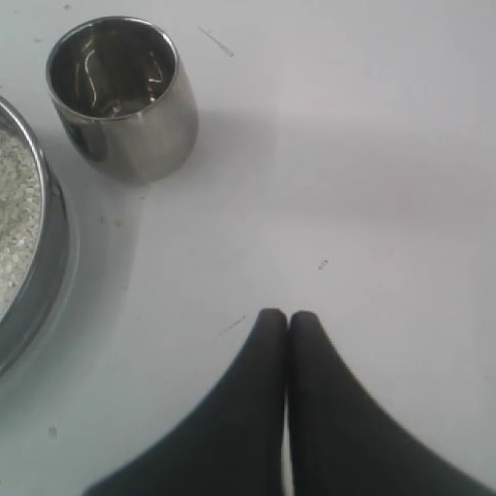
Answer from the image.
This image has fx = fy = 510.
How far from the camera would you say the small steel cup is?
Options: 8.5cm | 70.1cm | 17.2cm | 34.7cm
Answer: 34.7cm
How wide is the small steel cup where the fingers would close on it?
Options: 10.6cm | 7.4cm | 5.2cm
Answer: 7.4cm
